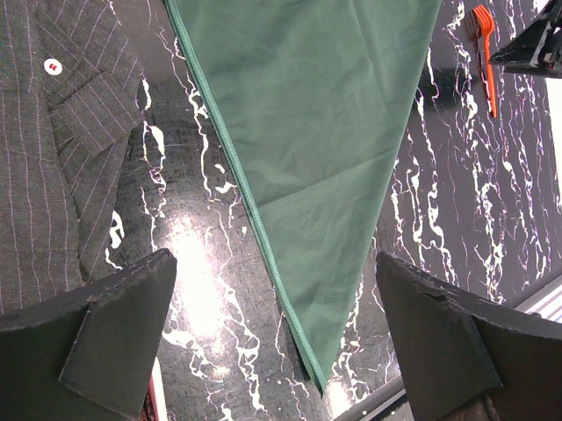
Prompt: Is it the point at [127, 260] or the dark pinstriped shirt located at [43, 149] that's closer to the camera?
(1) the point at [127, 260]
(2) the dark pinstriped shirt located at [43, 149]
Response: 2

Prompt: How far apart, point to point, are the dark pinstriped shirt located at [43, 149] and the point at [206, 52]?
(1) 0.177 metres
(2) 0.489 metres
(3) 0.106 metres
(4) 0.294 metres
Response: 1

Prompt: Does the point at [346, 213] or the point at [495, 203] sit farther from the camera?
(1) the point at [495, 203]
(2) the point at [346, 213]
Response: 1

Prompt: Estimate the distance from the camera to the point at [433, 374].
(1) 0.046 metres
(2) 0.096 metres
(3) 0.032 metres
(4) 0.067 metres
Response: 2

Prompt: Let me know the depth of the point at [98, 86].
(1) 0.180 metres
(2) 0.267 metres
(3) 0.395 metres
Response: 2

